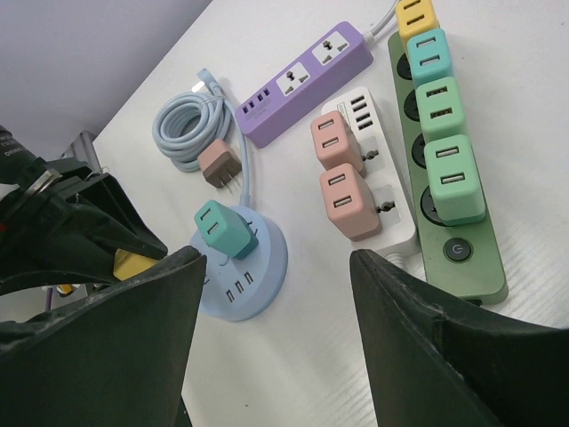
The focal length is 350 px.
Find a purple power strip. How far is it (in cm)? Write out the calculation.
Location: (340, 55)
Edge pixels: (243, 132), (362, 37)
Size in pixels = √((362 - 243)² + (132 - 37)²) = 152 px
Real size ≈ 15.4 cm
Depth = focal length · real size / size in pixels = 350 · 15.4 / 152 = 35.5 cm
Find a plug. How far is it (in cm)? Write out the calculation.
Location: (224, 229)
Edge pixels: (202, 208), (248, 254)
Size in pixels = √((248 - 202)² + (254 - 208)²) = 65 px
Real size ≈ 5.7 cm
Depth = focal length · real size / size in pixels = 350 · 5.7 / 65 = 30.7 cm
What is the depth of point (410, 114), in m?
0.278
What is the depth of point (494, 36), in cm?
30.0
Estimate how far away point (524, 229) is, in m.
0.233
